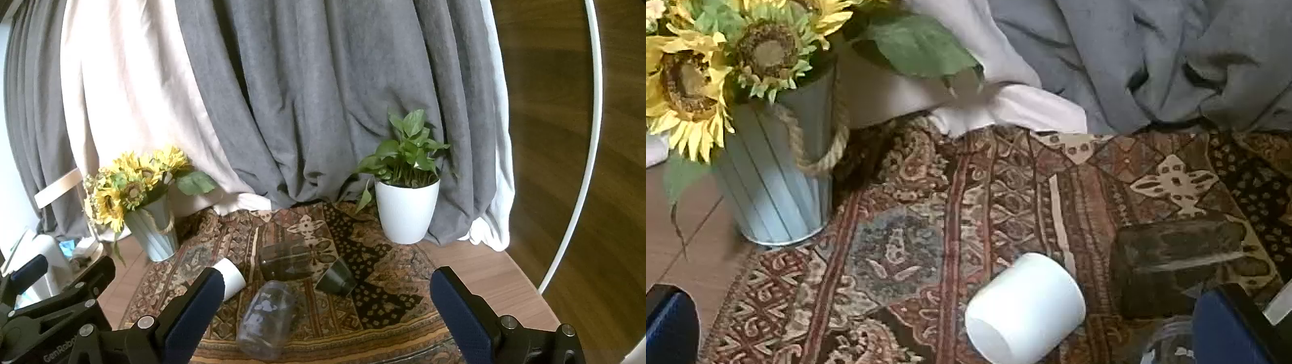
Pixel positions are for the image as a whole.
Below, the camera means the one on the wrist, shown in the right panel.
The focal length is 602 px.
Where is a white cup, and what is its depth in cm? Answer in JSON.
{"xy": [1025, 323], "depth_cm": 38.4}
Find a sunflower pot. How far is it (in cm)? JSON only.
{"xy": [771, 172], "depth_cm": 50.1}
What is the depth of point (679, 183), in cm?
41.6
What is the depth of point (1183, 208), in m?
0.558
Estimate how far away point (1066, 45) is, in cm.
63.8
